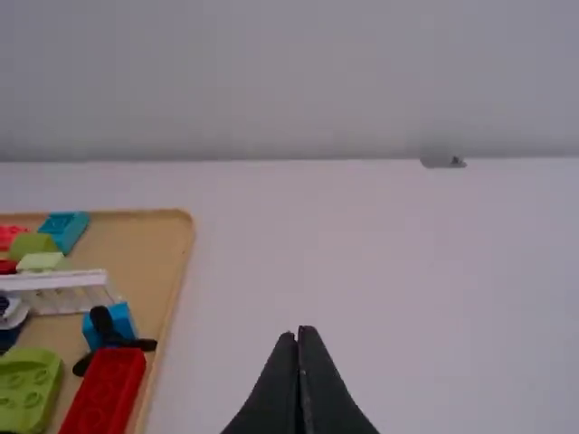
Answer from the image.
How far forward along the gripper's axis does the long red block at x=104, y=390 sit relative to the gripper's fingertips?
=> Around 8.8 centimeters to go.
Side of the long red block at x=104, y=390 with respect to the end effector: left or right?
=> Pretty sure it's left.
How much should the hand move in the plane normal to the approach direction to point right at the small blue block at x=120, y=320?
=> It's 13.2 centimeters left and 11.0 centimeters down in the gripper's frame.
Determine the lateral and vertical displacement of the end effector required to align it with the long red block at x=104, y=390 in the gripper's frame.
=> The sideways and vertical offset from the gripper's axis to the long red block at x=104, y=390 is 12.8 centimeters left and 13.0 centimeters down.
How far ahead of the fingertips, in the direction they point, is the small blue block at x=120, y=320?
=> It's 13.2 centimeters.
